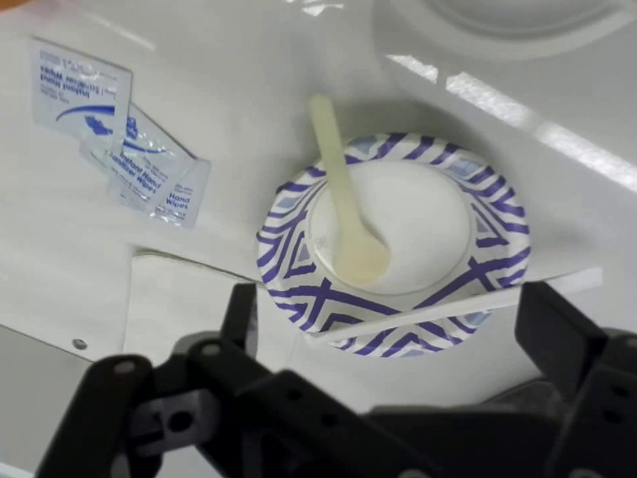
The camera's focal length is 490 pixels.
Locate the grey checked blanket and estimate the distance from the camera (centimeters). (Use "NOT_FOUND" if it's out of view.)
NOT_FOUND
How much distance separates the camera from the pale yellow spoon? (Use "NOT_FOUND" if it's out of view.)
Roughly 30.9 cm
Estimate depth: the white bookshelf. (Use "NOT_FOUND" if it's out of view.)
NOT_FOUND
